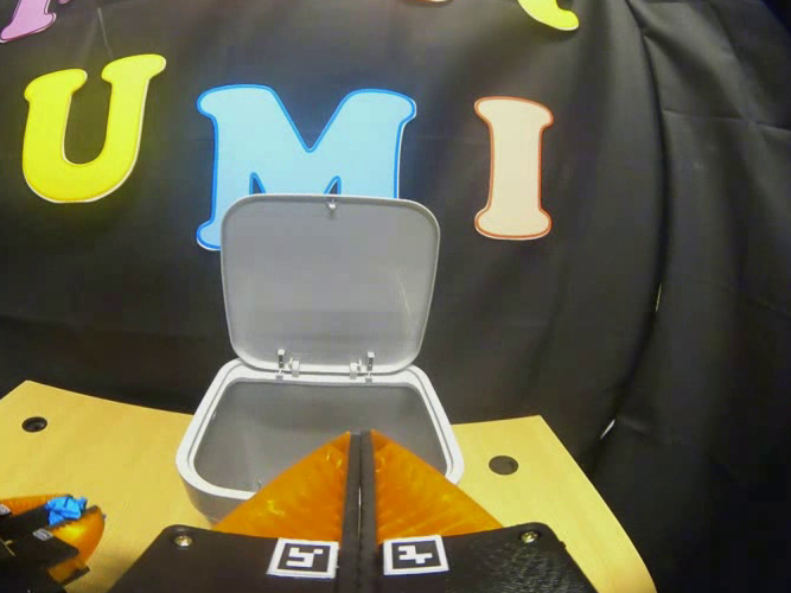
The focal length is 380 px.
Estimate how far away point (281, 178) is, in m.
0.55
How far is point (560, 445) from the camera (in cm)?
58.2
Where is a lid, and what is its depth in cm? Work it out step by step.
Location: (329, 256)
Endpoints: (223, 282), (432, 285)
Apparent size = sqrt((432 - 223)^2 + (285 - 282)^2) = 209 px
Actual size ≈ 19.6 cm
Depth = focal length * actual size / apparent size = 380 * 19.6 / 209 = 35.6 cm
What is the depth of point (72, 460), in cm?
38.7
